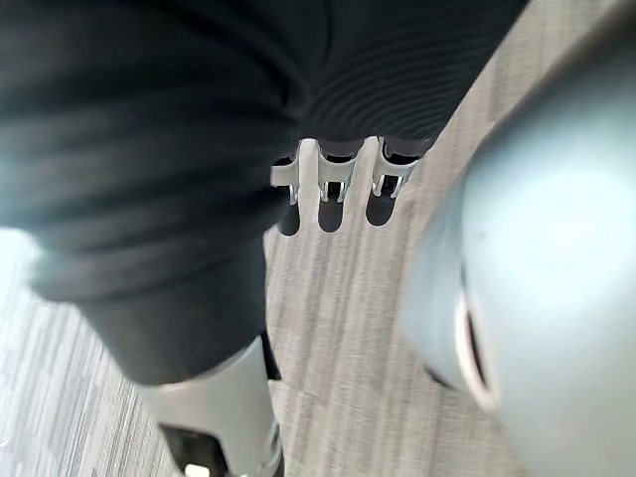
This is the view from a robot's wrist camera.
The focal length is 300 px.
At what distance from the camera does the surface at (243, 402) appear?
6.4 cm
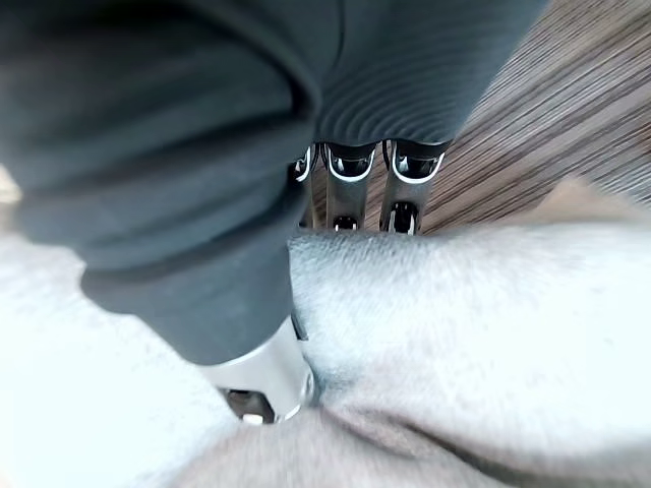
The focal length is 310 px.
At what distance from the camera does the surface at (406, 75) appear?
6.5 cm
